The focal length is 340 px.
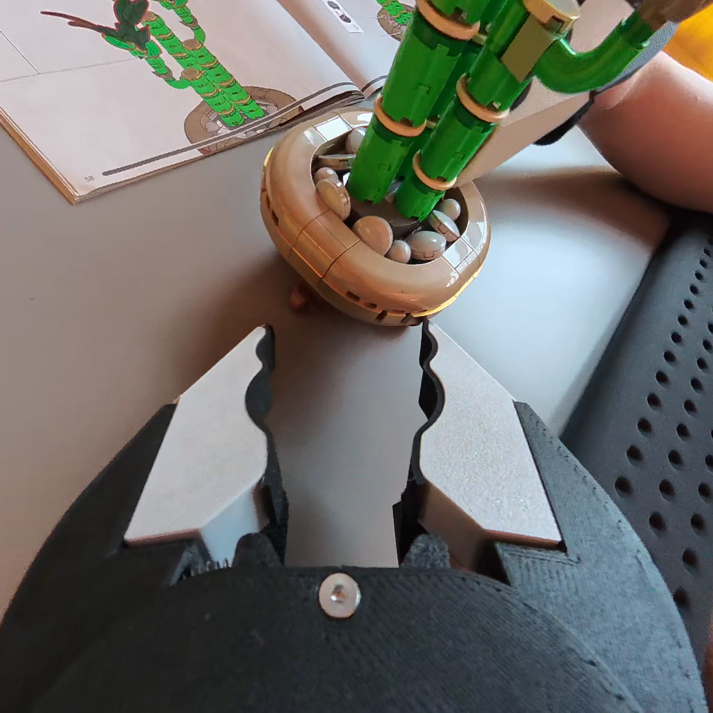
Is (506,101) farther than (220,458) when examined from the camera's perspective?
Yes

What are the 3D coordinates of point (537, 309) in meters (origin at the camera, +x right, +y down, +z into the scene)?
(0.119, -0.031, 0.229)

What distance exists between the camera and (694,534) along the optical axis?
17.7cm

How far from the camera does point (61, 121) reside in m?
0.157

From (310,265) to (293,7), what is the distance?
9.75 inches

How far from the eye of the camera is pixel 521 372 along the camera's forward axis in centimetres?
20.6

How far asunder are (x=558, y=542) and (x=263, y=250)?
16.3cm

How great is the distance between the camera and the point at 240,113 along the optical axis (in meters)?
0.196

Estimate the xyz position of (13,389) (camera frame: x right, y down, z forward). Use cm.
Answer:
(-12.1, 1.2, 11.9)

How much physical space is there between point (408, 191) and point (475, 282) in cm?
10.7

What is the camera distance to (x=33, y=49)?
0.541 feet

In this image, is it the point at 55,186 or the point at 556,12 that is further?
the point at 55,186

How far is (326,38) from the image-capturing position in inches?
9.56

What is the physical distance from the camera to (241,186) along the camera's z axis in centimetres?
18.1

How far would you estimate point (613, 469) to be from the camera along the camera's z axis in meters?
0.174

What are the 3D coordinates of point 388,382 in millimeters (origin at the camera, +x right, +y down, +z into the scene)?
(16, 13, 172)

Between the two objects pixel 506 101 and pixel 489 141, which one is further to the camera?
pixel 489 141

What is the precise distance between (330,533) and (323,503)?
12 millimetres

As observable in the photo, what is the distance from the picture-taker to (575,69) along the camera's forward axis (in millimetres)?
81

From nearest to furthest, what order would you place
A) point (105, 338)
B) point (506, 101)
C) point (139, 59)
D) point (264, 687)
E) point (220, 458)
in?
point (264, 687), point (220, 458), point (506, 101), point (105, 338), point (139, 59)

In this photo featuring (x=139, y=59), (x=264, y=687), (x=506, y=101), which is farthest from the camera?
(x=139, y=59)

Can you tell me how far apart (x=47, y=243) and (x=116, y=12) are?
15.7cm

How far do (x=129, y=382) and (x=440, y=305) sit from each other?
127 millimetres
